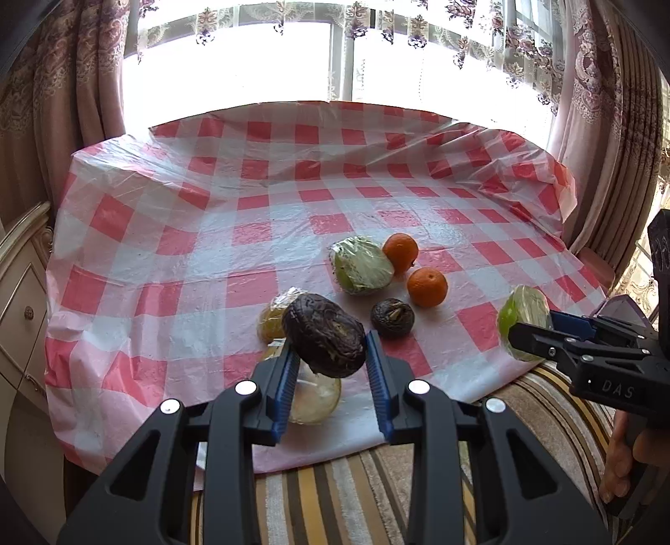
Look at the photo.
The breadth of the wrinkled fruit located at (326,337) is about 1.1 inches.
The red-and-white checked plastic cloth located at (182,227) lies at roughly 13.5 inches from the camera.
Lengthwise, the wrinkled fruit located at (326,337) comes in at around 1.6 inches.
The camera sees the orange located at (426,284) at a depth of 9.3 inches.
